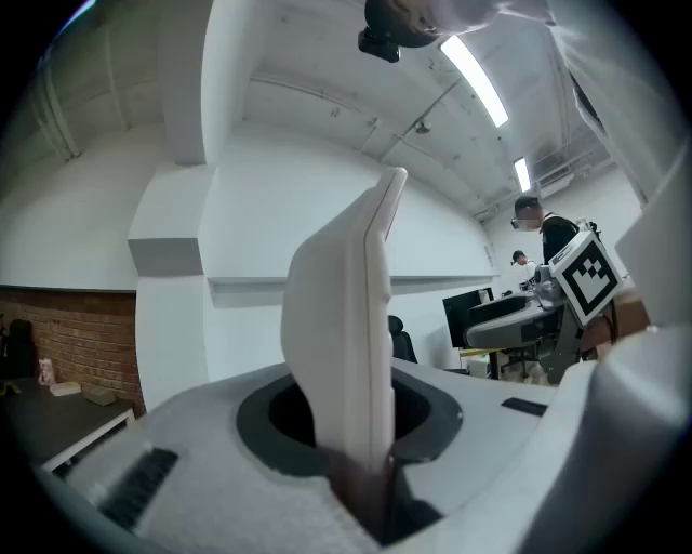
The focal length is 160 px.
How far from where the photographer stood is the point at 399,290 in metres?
1.57

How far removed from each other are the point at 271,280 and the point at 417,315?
1417 millimetres

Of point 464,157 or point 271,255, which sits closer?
point 271,255

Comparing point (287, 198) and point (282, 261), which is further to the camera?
point (287, 198)

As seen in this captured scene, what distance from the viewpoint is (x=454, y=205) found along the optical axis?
3020mm

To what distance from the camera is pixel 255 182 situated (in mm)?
1016

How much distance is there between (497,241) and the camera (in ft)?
11.65

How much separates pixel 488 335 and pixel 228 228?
1165 millimetres

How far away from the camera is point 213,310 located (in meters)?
0.80

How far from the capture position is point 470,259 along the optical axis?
2.46 metres

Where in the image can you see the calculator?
(346, 337)

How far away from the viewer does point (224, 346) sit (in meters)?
0.78

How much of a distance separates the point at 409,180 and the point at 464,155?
1.13 metres

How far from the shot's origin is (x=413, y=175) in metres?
2.36

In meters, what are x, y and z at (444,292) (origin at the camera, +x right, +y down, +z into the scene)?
(1.308, 0.245, 1.972)

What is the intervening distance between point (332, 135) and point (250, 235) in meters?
1.66

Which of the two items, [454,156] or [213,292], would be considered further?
[454,156]

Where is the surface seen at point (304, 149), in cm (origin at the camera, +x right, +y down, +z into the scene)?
(-41.9, -124.2, 137.0)
